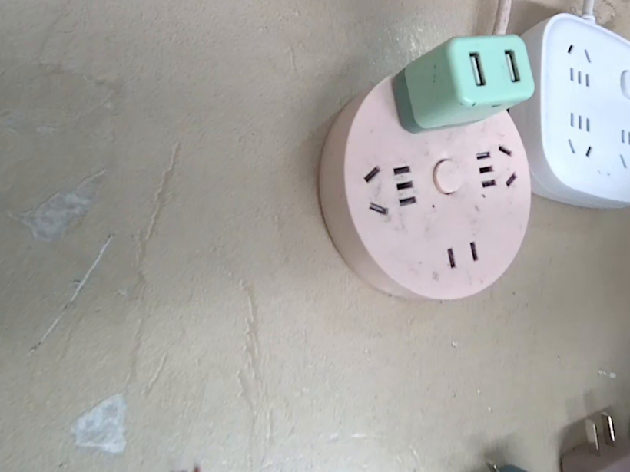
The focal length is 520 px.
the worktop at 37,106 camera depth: 20 cm
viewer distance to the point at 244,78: 23 cm
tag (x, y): Not in frame
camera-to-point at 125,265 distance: 21 cm
